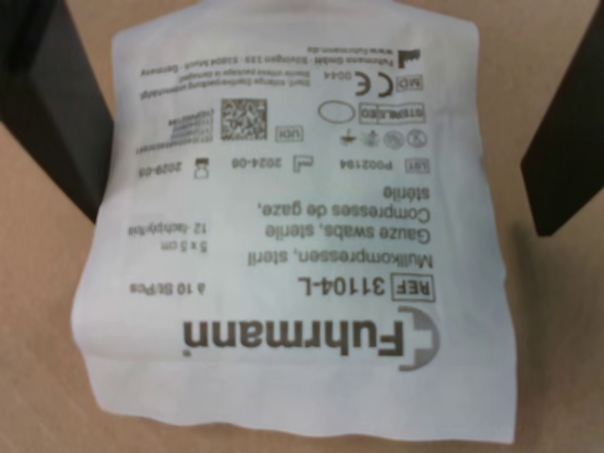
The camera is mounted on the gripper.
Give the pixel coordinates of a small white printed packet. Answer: column 302, row 244
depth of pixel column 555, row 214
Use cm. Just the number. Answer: 11
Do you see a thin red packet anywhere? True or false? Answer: False.
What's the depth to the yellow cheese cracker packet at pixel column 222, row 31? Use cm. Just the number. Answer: No yellow cheese cracker packet in this image.
